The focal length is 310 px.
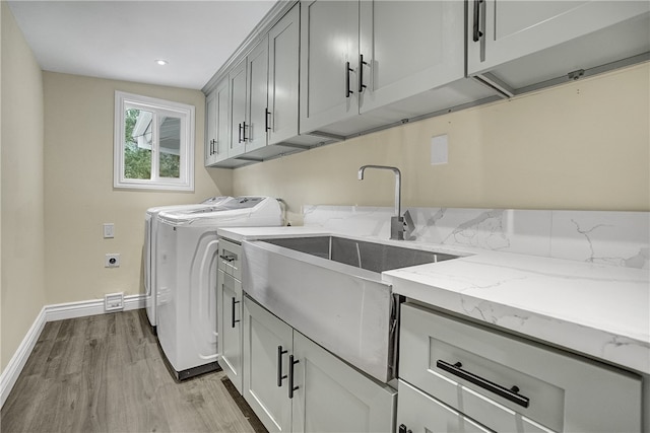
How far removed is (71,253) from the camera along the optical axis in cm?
296

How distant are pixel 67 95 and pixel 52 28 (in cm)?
91

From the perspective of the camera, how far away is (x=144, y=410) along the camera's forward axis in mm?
1644

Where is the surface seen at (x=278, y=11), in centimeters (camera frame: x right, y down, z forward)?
(-28, -124, 190)

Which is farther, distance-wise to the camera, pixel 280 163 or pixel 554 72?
pixel 280 163

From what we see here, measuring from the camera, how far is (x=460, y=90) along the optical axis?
1099mm

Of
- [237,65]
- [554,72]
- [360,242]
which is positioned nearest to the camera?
[554,72]

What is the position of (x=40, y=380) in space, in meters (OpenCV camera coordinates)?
(-1.73, 1.00, 1.90)

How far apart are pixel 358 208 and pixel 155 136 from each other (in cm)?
267

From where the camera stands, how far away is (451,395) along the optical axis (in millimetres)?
618

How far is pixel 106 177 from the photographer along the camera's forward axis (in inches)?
121

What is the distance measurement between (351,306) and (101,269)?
3214 millimetres

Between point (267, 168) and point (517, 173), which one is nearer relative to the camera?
point (517, 173)

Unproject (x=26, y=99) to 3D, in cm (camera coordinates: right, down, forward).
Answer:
(-216, -85, 227)

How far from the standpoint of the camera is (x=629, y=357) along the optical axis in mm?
409

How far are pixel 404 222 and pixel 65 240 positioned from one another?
10.4 feet

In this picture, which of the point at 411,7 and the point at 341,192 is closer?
the point at 411,7

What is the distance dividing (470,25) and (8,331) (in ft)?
9.19

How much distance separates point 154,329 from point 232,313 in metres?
1.37

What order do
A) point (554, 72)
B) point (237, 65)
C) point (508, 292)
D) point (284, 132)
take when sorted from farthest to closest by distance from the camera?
point (237, 65) > point (284, 132) > point (554, 72) > point (508, 292)

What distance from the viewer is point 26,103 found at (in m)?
2.27

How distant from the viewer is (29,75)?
2.38 meters

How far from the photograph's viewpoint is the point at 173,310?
190 cm
